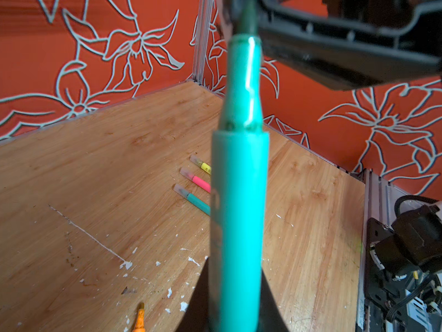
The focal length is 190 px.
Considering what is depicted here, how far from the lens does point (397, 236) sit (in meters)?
0.35

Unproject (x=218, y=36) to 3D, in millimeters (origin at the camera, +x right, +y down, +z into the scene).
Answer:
(-6, -454, 685)

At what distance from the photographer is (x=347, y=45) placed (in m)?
0.07

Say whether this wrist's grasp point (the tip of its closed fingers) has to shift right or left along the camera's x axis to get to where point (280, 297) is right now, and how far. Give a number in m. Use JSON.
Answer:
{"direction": "right", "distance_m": 0.097}

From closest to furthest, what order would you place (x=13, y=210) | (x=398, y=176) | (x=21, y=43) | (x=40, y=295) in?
(x=40, y=295) < (x=13, y=210) < (x=21, y=43) < (x=398, y=176)

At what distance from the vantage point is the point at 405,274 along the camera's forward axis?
35.5 centimetres

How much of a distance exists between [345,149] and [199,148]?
0.50 meters

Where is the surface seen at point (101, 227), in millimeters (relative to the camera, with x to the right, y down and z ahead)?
(-203, 97, 327)

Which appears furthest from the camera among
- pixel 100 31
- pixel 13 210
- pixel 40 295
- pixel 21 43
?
pixel 100 31

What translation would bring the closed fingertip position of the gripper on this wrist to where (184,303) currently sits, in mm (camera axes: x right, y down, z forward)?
(-56, 140, 187)

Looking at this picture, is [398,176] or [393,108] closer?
[393,108]

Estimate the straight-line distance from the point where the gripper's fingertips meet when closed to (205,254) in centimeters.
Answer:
25.7

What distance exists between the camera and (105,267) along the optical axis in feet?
0.96

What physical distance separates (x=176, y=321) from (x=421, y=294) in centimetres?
47.8

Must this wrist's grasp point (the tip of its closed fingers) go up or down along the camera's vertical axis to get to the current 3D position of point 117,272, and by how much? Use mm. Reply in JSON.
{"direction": "down", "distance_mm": 101}

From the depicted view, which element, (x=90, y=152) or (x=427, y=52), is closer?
(x=427, y=52)

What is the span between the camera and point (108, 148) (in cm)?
43.9

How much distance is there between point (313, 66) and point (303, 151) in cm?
54.6

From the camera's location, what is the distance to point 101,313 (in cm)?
25.9

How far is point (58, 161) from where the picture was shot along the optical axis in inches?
15.41

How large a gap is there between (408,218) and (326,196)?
0.17 metres

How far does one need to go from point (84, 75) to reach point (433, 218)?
776 millimetres

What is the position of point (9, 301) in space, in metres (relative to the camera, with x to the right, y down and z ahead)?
(-0.266, 0.158, 0.251)

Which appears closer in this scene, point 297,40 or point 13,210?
point 297,40

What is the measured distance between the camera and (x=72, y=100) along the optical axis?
483 millimetres

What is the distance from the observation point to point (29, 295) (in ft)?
0.85

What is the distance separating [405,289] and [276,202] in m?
0.28
